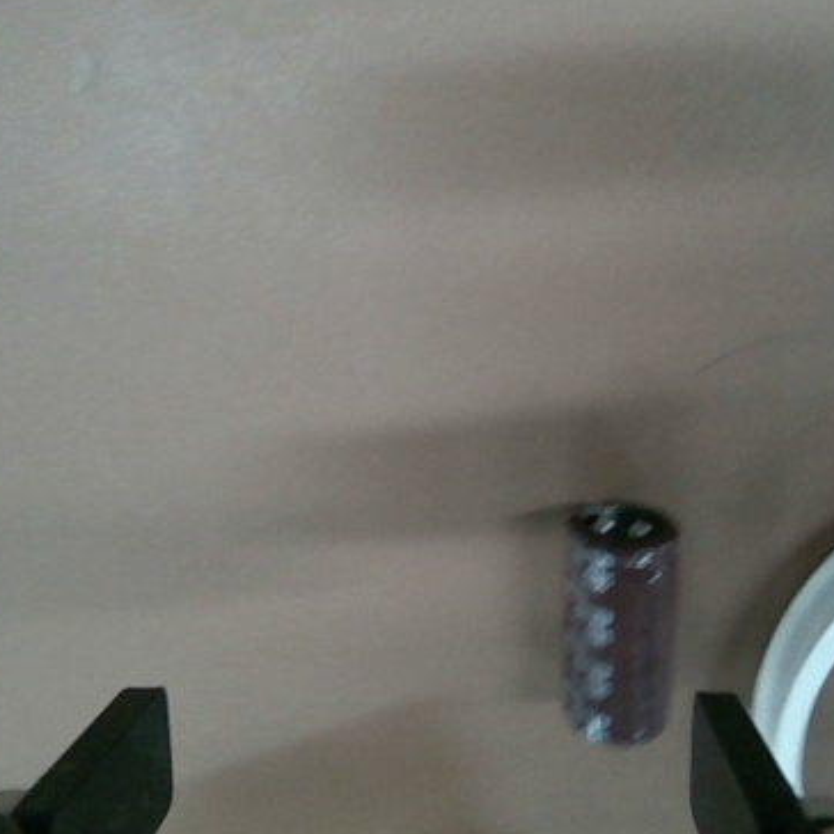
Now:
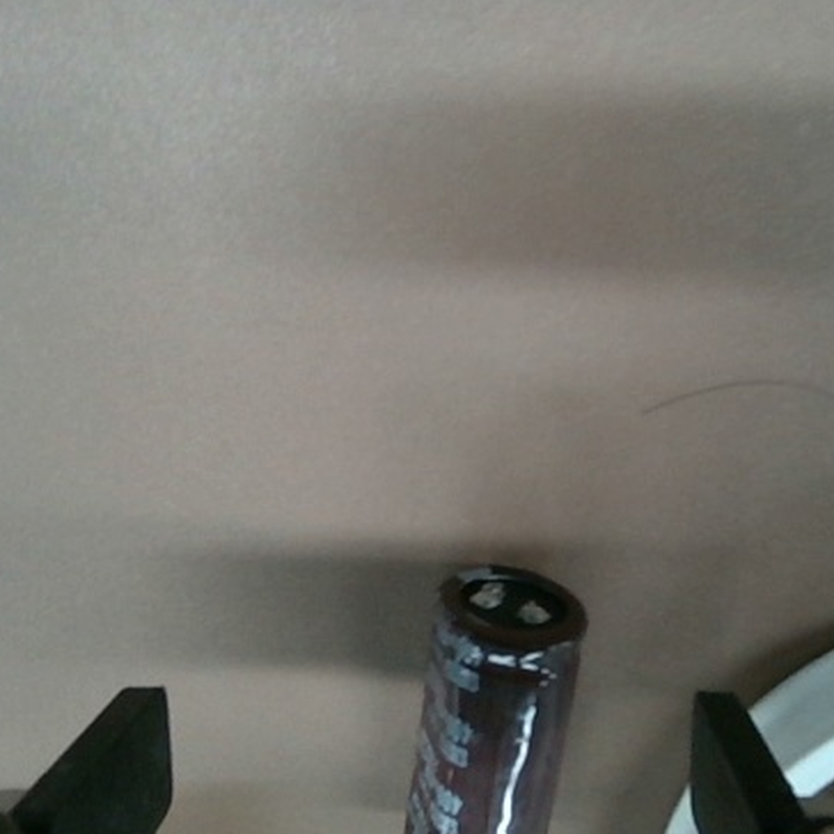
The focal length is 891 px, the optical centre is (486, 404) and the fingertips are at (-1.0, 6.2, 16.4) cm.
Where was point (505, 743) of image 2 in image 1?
[634, 625]
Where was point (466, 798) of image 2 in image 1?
[611, 667]
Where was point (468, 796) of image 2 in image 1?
[613, 665]
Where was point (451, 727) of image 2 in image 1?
[594, 617]
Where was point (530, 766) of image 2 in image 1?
[653, 639]
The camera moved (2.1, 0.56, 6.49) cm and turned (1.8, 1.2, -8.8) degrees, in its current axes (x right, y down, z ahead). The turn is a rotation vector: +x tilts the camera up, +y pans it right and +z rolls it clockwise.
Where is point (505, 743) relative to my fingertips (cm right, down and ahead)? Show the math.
Match in image 1: (634, 625)
Lens distortion: small
Without the rotation = (634, 625) rotated by (-1.8, -1.2, 8.8) degrees = (578, 673)
Disparity in x = 578 − 505 = 73 px
Pixels from centre = 578 − 486 = 92 px
Depth = (focal length × move right − pixels from centre × move ahead) ÷ disparity = (891 × 2.1 − 92 × 6.49) ÷ 73 = (1871.1 − 597.08) ÷ 73 = 1274.02 ÷ 73 = 17.5 cm
Right of the camera = (x − centre x) × depth ÷ focal length = (505 − 486) × 17.5 ÷ 891 = 0.4 cm
Down from the camera = (y − centre y) × depth ÷ focal length = (743 − 404) × 17.5 ÷ 891 = 6.7 cm
From the fingertips = (right, down, depth) − fingertips = (0.4, 6.7, 17.5) − (-1.0, 6.2, 16.4) = (1.4, 0.5, 1.1) cm
Between the fingers? maybe
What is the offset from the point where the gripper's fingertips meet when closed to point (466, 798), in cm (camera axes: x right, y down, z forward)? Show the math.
Match in image 1: (611, 667)
Lens distortion: small
Without the rotation = (611, 667) rotated by (-1.8, -1.2, 8.8) degrees = (549, 712)
Disparity in y = 712 − 798 = -86 px
Pixels from centre = 712 − 404 = 308 px
Depth = (focal length × move down − pixels from centre × move ahead) ÷ disparity = (891 × 0.56 − 308 × 6.49) ÷ (-86) = (498.96 − 1998.92) ÷ (-86) = -1499.96 ÷ (-86) = 17.4 cm
Right of the camera = (x − centre x) × depth ÷ focal length = (466 − 486) × 17.4 ÷ 891 = -0.4 cm
Down from the camera = (y − centre y) × depth ÷ focal length = (798 − 404) × 17.4 ÷ 891 = 7.7 cm
From the fingertips = (right, down, depth) − fingertips = (-0.4, 7.7, 17.4) − (-1.0, 6.2, 16.4) = (0.6, 1.5, 1.0) cm
Between the fingers? maybe
